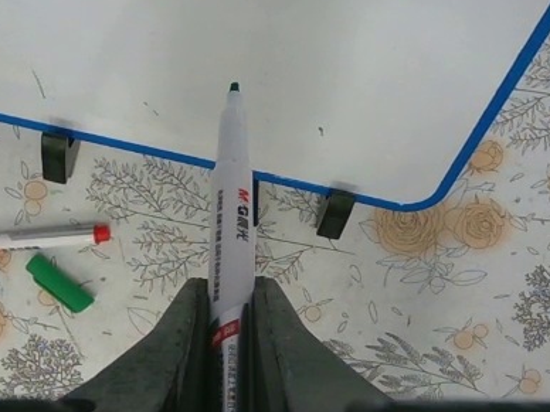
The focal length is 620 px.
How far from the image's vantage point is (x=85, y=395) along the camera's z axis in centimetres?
7.8

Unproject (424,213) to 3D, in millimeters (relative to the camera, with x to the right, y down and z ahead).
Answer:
(85, 4, 358)

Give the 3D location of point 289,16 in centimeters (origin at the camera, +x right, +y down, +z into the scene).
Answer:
(0.6, -7.8, 25.4)

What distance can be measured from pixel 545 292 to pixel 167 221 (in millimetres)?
222

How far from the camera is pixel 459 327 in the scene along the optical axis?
36.2 cm

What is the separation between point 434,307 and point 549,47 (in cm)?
16.3

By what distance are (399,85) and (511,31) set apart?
49 millimetres

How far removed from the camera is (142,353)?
9.6 centimetres

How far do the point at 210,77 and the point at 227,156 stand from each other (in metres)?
0.137

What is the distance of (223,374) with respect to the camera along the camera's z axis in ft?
0.359

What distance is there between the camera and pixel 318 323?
355 millimetres

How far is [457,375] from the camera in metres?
0.363

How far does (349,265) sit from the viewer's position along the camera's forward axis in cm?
35.6

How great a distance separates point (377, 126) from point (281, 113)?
0.046 meters

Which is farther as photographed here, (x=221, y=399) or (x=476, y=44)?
(x=476, y=44)

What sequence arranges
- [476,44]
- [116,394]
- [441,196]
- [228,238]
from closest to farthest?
[116,394], [228,238], [476,44], [441,196]

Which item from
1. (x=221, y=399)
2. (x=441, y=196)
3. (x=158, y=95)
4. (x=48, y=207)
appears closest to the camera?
(x=221, y=399)

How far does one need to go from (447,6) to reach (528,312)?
0.661ft

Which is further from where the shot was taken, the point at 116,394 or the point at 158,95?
the point at 158,95

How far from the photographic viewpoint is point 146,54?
277 millimetres

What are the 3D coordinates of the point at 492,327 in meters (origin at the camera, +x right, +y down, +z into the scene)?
(0.126, 0.071, 0.363)

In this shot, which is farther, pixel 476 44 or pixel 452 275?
pixel 452 275

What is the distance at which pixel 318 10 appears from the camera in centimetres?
25.1
